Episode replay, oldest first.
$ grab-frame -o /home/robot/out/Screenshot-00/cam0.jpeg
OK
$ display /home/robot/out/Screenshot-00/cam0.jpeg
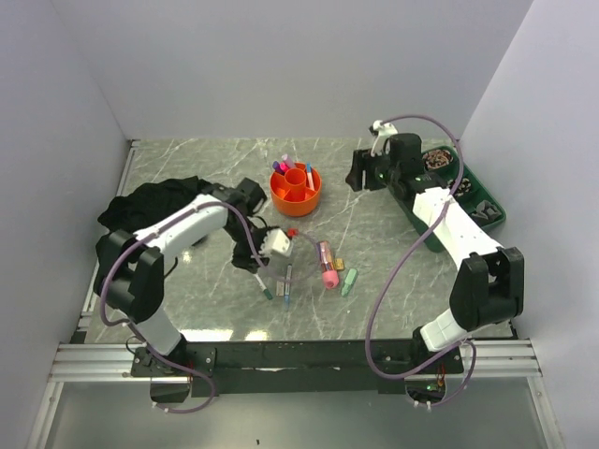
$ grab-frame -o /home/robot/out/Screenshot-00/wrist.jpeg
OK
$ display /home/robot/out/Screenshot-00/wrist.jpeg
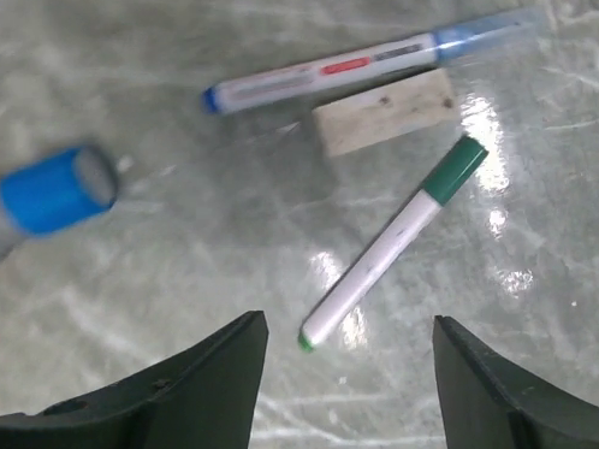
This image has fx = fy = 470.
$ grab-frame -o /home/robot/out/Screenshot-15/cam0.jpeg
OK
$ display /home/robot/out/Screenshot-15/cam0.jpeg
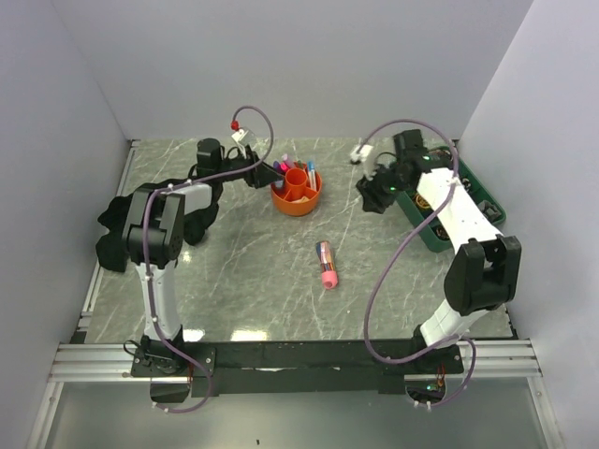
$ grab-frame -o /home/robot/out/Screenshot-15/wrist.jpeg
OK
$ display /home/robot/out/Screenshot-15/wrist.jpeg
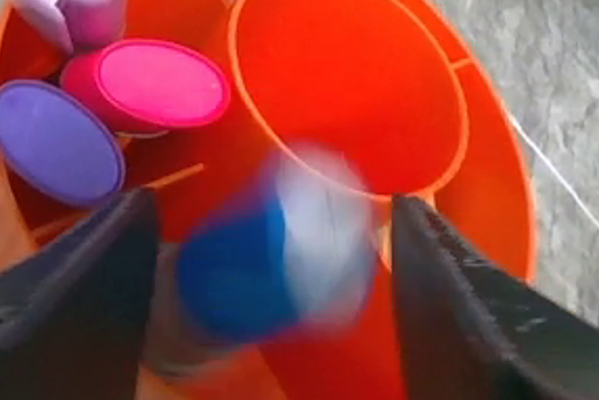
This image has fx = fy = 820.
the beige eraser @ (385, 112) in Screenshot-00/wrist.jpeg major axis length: 55 millimetres.
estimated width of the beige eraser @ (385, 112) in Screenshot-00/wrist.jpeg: 20 millimetres.
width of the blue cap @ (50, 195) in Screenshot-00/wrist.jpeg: 25 millimetres.
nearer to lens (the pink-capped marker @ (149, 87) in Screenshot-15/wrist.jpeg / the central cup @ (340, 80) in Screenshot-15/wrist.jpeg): The pink-capped marker.
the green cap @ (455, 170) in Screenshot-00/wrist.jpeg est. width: 14 millimetres.
